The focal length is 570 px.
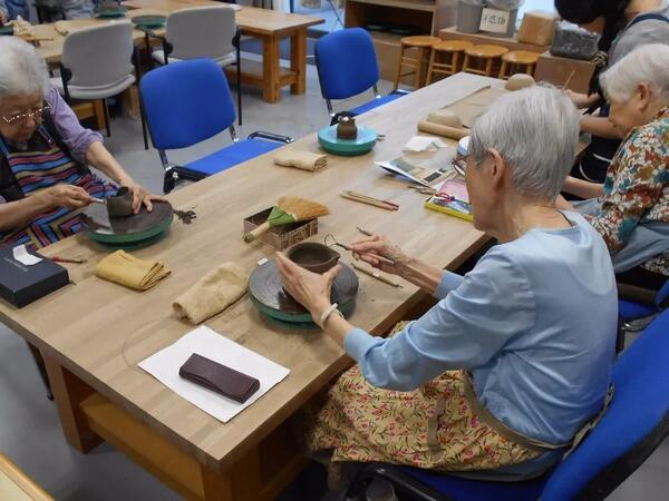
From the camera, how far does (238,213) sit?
175 centimetres

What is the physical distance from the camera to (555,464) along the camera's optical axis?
118 centimetres

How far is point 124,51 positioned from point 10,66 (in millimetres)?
2355

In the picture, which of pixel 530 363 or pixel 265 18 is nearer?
pixel 530 363

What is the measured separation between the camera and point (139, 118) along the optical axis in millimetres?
4848

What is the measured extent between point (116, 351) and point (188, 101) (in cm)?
171

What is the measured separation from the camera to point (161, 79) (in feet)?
8.21

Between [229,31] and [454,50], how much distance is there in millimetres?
2049

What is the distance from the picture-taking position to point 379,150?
226 cm

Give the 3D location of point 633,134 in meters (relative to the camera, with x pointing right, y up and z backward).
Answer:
(0.90, 0.35, -1.72)

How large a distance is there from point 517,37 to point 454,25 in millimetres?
908

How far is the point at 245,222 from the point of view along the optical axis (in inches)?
63.5

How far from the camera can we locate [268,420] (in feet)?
3.45

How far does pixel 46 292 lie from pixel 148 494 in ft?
2.54

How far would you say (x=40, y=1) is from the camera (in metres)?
5.57

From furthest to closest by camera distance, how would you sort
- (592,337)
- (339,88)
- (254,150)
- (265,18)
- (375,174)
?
(265,18)
(339,88)
(254,150)
(375,174)
(592,337)

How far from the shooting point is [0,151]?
1.79m

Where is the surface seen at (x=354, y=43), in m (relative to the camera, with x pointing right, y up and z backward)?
(0.12, 1.24, -3.42)

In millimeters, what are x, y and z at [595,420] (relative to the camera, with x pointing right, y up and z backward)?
(499, -325, -1089)

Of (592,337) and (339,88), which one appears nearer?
(592,337)

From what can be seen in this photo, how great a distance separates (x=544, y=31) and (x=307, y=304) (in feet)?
15.3

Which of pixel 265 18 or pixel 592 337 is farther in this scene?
pixel 265 18

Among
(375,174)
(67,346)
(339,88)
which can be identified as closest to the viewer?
(67,346)
